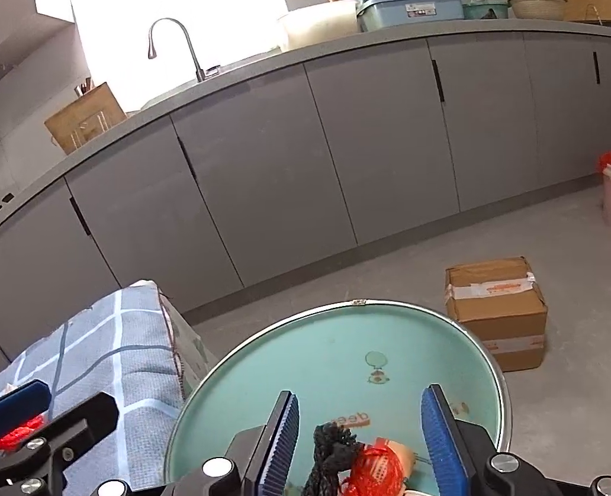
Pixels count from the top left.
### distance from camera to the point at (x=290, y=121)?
1.074 m

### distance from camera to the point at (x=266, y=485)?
0.072 m

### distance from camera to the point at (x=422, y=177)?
1.192 m

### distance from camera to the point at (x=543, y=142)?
1.173 m

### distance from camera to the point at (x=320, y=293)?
1.233 m

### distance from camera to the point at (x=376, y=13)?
1.155 m

